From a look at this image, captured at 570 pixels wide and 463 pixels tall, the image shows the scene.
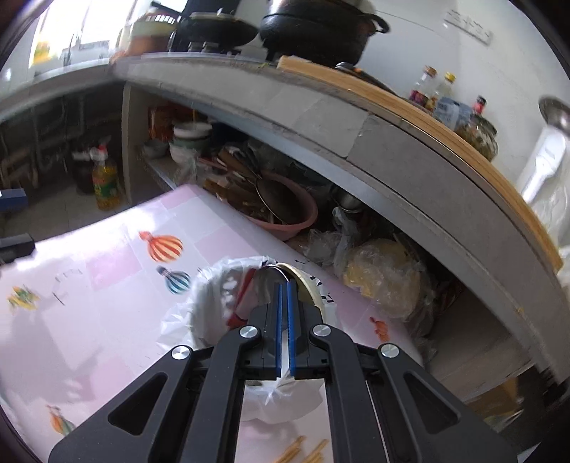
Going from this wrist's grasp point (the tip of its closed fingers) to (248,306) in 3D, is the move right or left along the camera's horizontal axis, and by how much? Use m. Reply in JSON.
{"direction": "left", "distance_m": 0.029}

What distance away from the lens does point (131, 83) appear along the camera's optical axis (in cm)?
51.8

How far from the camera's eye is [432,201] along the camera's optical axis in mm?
172

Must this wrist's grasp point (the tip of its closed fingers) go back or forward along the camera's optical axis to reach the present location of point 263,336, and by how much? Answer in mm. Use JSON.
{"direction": "back", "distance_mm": 48}

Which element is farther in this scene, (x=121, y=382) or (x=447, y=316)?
(x=447, y=316)

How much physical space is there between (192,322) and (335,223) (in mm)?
553

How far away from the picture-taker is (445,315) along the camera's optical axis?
1.433ft

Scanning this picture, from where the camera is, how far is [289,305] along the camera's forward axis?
0.330 ft

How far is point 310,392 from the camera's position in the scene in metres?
0.107

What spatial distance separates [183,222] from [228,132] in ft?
2.296

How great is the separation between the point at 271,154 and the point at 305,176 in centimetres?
14.0

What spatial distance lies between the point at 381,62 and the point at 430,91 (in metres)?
0.205

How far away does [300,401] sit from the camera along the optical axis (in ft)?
0.338

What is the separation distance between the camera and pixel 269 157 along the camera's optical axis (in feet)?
2.344

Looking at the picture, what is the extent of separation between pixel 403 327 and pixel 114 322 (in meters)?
0.518

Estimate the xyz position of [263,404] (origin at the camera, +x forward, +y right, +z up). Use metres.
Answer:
(0.097, -0.011, -0.096)

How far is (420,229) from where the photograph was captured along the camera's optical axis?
228 mm

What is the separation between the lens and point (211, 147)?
74.4cm

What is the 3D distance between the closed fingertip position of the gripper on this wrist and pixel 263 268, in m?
0.044

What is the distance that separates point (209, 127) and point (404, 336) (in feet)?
2.875

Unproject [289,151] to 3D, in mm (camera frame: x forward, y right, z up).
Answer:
(300, 9, 120)

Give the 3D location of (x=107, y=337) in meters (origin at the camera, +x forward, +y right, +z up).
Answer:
(0.200, -0.236, -0.139)

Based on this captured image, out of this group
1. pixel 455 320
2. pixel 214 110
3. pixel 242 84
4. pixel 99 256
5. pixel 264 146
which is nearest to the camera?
pixel 242 84

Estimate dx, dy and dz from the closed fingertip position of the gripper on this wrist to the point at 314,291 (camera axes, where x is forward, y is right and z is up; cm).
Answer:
(0.9, 2.0, 0.0)

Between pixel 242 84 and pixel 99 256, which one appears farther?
pixel 99 256

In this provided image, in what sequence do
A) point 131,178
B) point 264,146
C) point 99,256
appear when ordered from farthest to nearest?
point 131,178 → point 264,146 → point 99,256

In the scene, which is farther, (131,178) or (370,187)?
(131,178)
